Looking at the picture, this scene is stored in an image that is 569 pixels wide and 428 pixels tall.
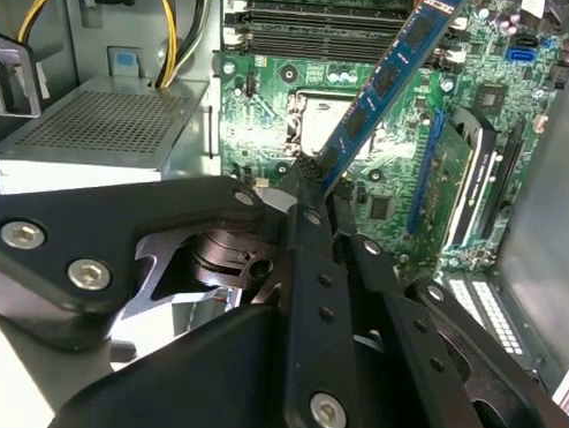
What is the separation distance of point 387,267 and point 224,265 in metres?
0.042

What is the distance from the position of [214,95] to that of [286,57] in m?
0.062

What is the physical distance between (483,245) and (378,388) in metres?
0.353

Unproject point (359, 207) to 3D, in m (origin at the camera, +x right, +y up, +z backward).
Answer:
(0.063, 0.006, -0.383)

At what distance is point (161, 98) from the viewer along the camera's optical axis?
0.301m

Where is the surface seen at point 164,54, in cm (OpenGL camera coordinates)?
(-8.7, 11.5, -33.1)

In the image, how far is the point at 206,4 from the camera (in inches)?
11.86

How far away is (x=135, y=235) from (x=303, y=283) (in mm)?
33

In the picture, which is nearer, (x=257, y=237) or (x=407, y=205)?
(x=257, y=237)

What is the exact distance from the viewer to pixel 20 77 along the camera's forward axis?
19.3 cm

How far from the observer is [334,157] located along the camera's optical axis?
0.158 meters

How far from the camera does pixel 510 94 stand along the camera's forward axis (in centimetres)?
33.0

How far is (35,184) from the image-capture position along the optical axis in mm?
215

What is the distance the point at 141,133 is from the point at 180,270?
0.156m

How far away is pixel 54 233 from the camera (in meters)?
0.075

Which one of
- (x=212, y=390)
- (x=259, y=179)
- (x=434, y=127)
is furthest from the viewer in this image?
(x=259, y=179)

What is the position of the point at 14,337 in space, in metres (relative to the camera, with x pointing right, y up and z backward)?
(-0.040, -0.018, -0.067)

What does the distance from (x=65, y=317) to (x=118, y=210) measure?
0.027 m

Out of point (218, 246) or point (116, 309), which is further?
point (218, 246)

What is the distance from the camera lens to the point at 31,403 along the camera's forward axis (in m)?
0.064

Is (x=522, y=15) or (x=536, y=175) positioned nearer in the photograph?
(x=522, y=15)

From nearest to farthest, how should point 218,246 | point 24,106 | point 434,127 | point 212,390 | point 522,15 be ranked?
point 212,390 < point 218,246 < point 24,106 < point 522,15 < point 434,127

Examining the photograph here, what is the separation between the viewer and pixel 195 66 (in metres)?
0.333
